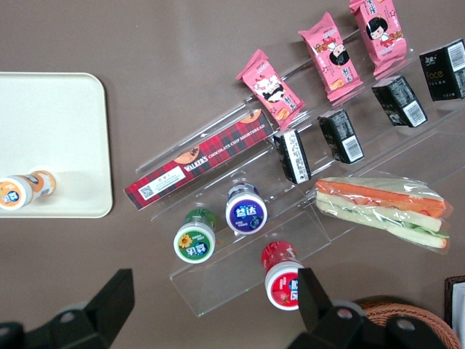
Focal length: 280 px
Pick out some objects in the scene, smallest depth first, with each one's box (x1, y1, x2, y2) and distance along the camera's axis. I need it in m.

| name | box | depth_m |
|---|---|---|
| wrapped sandwich | [316, 177, 452, 250] | 0.306 |
| small black box | [371, 76, 427, 127] | 0.370 |
| small black box | [420, 39, 465, 100] | 0.374 |
| small black box | [318, 109, 364, 164] | 0.377 |
| small black box | [274, 129, 311, 184] | 0.382 |
| red plaid cookie box | [125, 110, 273, 210] | 0.407 |
| pink snack packet | [349, 0, 407, 76] | 0.424 |
| pink snack packet | [299, 12, 363, 102] | 0.430 |
| pink snack packet | [235, 49, 304, 130] | 0.437 |
| white tray | [0, 73, 113, 218] | 0.507 |
| brown wicker basket | [359, 302, 462, 349] | 0.529 |

